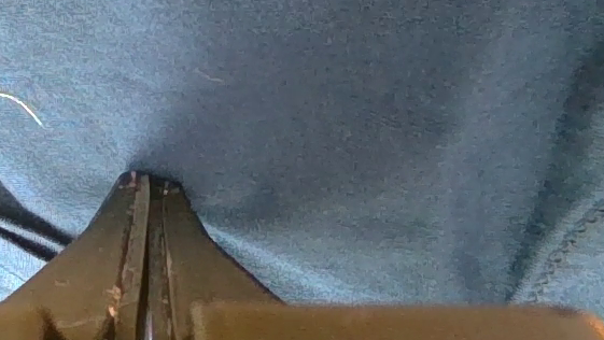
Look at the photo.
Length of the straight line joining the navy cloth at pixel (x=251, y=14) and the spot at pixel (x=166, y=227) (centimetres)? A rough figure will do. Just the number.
4
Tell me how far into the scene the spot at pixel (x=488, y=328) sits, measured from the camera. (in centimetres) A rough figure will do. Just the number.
4
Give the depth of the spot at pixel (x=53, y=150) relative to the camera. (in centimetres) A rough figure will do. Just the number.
14
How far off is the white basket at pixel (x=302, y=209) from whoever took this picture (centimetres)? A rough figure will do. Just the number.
Not in the image
